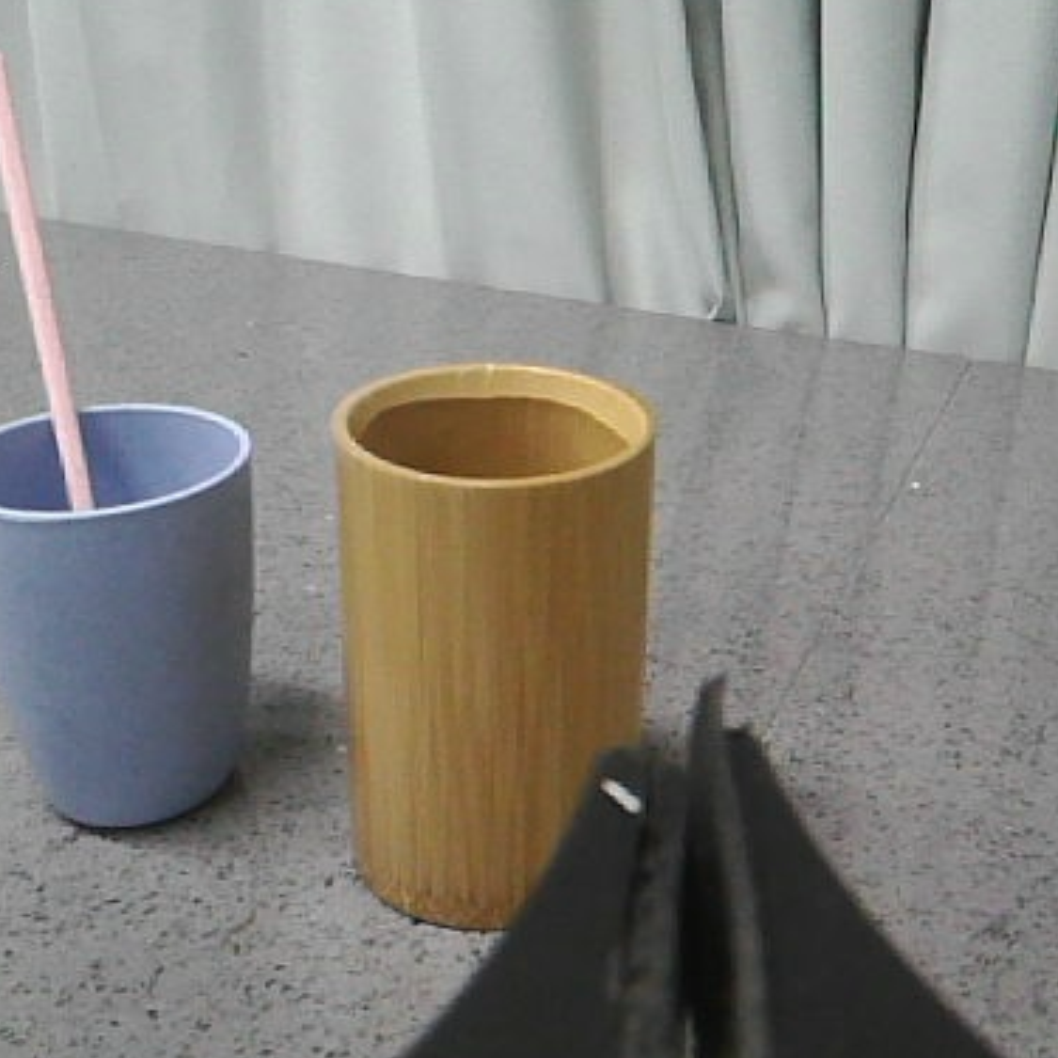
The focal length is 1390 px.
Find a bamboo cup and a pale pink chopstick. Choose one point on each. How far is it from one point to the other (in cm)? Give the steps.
Bamboo cup: pixel (466, 438), depth ≈ 38.8 cm
Pale pink chopstick: pixel (7, 142), depth ≈ 40.6 cm
Gap in the image plane ≈ 16.0 cm
Depth gap = 40.6 - 38.8 = 1.8 cm
Straight-line distance = √(gap in the image plane² + depth gap²) = √(16.0² + 1.8²) = 16.1 cm
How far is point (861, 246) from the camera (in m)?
0.822
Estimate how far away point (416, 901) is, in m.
0.368
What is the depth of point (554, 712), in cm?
34.2
